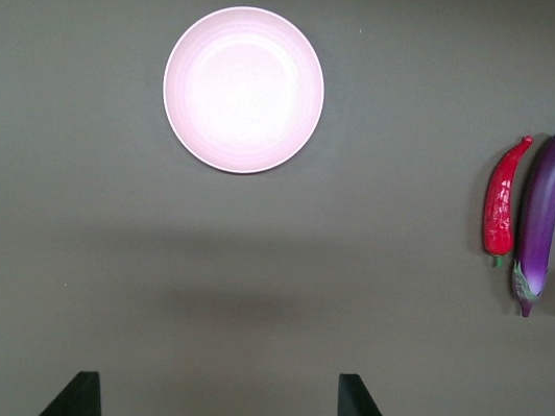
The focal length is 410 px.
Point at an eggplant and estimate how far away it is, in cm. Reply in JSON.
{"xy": [554, 161], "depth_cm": 50.6}
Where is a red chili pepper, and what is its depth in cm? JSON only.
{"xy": [499, 239], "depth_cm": 53.7}
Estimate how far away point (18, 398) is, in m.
0.581
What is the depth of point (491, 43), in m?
0.514
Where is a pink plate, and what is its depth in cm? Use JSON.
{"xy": [244, 82], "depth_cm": 51.4}
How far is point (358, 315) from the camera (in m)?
0.567
